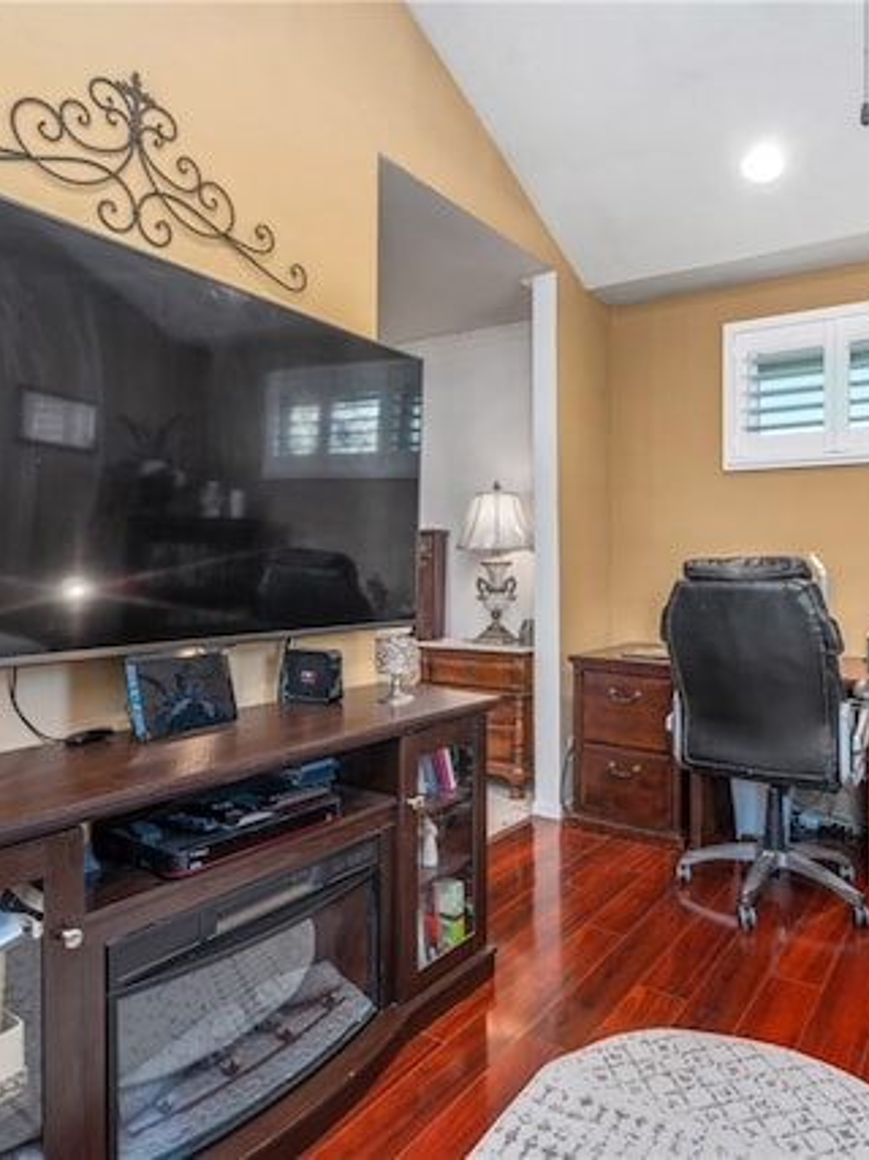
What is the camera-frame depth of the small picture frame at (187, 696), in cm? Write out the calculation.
Edge pixels: (126, 695), (235, 695)
True size parallel to the image plane ~ 24.1 cm
Size in the image = 235 - 126 = 109 px
Focal length ~ 770 px
Depth = focal length * true size / size in the image = 770 * 24.1 / 109 = 170.2 cm
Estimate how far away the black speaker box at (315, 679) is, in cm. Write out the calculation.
Edge pixels: (278, 677), (344, 677)
True size parallel to the image plane ~ 17.4 cm
Size in the image = 344 - 278 = 66 px
Depth = focal length * true size / size in the image = 770 * 17.4 / 66 = 203.0 cm
